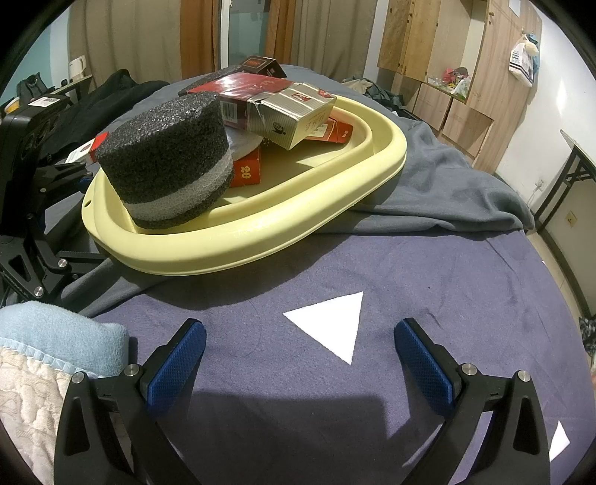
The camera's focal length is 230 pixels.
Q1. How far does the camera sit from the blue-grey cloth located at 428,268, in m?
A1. 0.125

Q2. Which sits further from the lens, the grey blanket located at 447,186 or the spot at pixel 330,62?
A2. spot at pixel 330,62

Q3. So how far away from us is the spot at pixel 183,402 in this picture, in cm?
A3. 7.5

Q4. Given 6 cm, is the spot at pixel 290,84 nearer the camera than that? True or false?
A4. false

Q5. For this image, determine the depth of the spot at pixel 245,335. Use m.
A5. 0.099

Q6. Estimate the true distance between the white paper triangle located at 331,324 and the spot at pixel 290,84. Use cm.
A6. 14.3

